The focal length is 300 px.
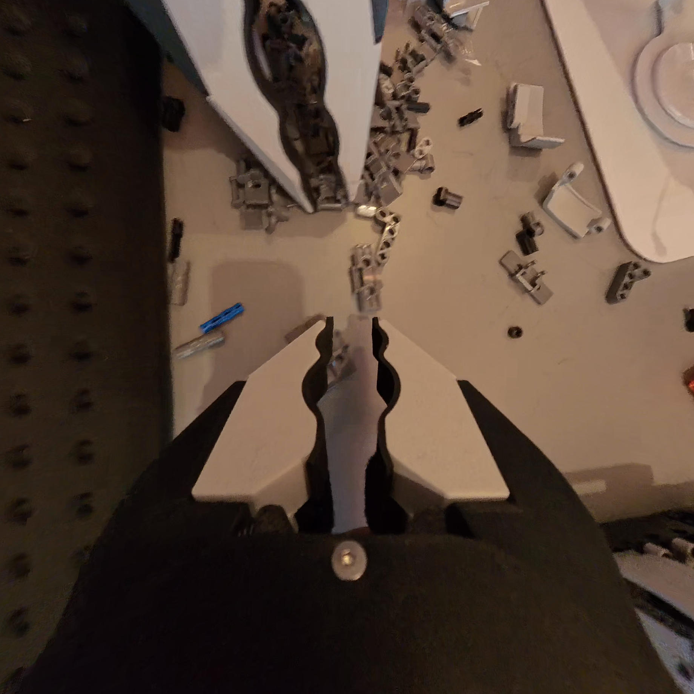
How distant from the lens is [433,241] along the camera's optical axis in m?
0.184

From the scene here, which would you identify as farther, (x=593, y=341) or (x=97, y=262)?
(x=593, y=341)

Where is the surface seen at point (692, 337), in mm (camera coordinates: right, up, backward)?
(233, 6, -199)

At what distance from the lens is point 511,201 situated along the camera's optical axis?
19.4cm

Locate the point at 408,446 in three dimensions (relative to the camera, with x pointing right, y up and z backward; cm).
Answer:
(1.5, -2.4, -7.3)

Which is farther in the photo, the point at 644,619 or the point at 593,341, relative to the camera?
the point at 593,341

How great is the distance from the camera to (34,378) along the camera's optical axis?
132 mm

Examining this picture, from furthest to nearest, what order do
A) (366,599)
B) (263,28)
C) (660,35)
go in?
(660,35) → (263,28) → (366,599)

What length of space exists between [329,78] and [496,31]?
6.95 inches

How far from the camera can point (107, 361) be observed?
137 mm

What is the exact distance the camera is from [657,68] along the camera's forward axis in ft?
0.672

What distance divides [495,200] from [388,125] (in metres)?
0.080

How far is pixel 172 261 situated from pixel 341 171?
3.85 inches

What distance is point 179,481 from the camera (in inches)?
2.57

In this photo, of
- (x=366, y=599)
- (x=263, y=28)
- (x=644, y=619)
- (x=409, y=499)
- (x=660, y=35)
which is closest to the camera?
(x=366, y=599)

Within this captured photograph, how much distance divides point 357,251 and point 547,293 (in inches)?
4.78

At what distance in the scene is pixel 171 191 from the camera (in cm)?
16.8

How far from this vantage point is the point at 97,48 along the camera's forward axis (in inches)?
5.89

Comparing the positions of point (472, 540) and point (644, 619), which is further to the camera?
point (644, 619)

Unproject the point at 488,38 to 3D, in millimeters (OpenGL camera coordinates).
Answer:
(95, 206, -203)

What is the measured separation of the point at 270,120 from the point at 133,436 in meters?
0.149

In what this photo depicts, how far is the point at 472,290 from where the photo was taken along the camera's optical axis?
18.4cm

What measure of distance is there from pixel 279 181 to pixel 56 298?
0.118 metres
